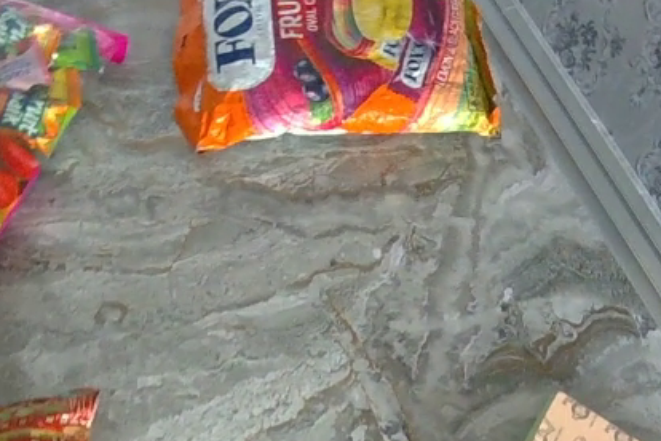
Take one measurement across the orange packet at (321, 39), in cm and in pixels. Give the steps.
Physical span ≈ 15.8 cm
Edge pixels: (174, 47), (480, 32)
Span in pixels = √((480 - 174)² + (47 - 32)²) = 306 px
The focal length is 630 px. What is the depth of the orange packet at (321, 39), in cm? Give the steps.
Distance from the camera = focal length × physical span / span in pixels = 630 × 15.8 / 306 = 32.5 cm
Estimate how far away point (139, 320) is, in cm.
27.5
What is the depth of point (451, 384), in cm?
27.1
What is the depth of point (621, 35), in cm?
35.4
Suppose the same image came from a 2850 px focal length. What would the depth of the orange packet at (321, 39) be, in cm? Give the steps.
Distance from the camera = focal length × physical span / span in pixels = 2850 × 15.8 / 306 = 147.2 cm
